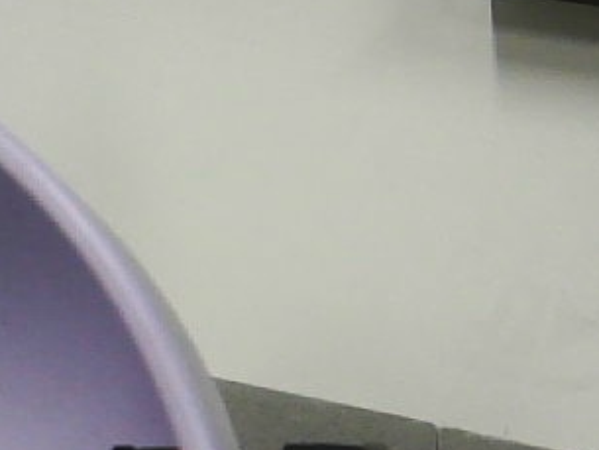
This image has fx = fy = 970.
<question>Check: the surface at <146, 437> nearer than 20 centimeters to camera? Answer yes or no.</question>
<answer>yes</answer>
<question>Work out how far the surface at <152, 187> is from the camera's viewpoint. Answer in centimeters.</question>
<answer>68.8 centimeters</answer>
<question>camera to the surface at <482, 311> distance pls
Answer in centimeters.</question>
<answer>68.2 centimeters</answer>
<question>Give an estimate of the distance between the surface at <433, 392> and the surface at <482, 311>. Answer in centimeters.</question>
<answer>7.1 centimeters</answer>
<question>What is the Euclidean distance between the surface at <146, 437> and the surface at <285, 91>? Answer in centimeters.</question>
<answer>53.5 centimeters</answer>
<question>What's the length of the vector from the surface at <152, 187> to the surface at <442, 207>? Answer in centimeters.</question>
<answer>20.3 centimeters</answer>
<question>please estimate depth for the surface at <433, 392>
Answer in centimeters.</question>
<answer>70.5 centimeters</answer>
